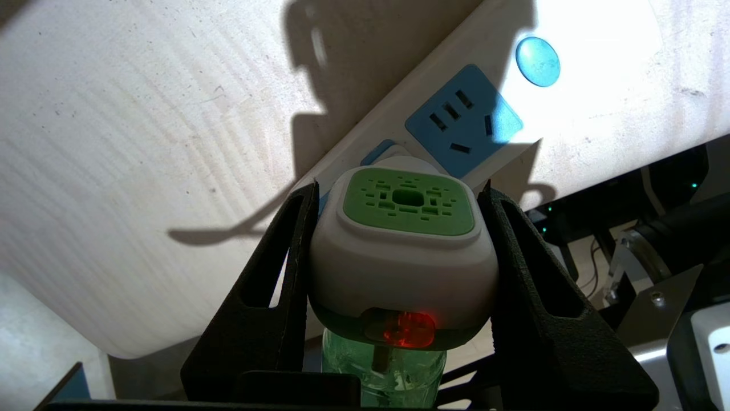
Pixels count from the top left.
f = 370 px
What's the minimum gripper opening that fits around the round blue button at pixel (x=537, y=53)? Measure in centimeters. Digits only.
1.3
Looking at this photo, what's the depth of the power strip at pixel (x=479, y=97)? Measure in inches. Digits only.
5.4
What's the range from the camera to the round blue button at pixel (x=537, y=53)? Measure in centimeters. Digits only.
12.9
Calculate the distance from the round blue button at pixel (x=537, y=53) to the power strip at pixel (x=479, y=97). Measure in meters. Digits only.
0.024
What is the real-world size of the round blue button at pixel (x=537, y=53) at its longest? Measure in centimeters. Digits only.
1.9
